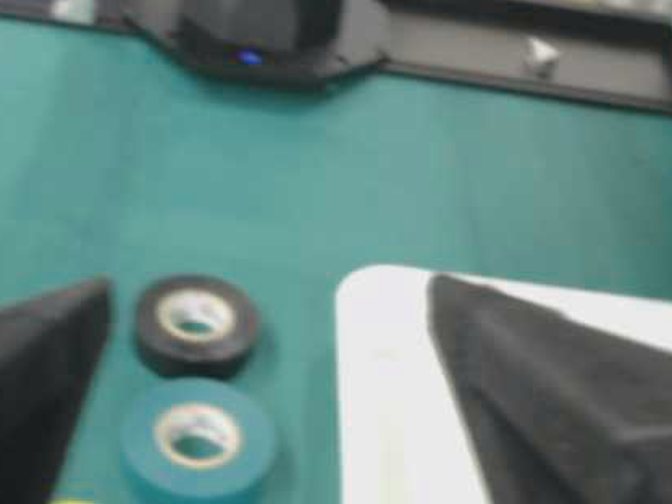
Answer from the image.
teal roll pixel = (199, 445)
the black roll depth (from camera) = 53.8 cm
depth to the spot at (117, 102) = 70.4 cm
